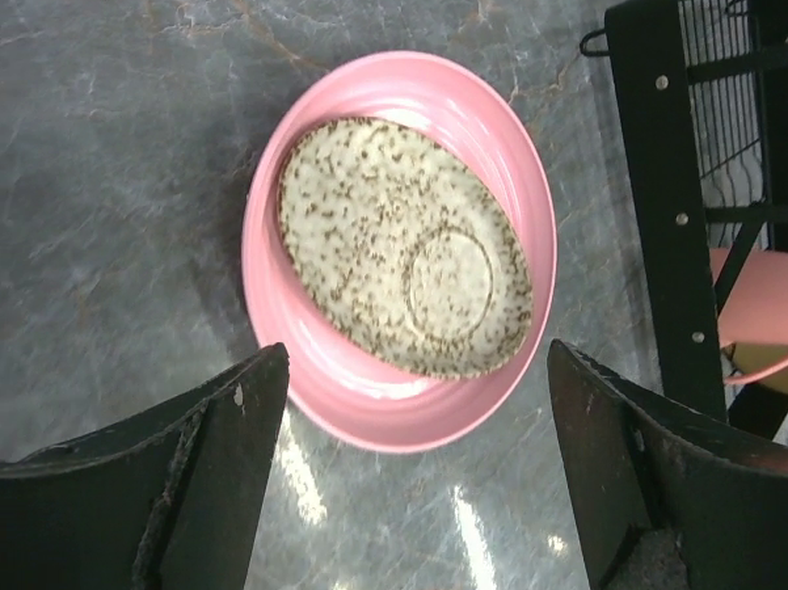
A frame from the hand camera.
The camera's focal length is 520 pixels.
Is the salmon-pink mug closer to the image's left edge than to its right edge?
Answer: no
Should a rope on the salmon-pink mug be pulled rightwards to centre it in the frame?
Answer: no
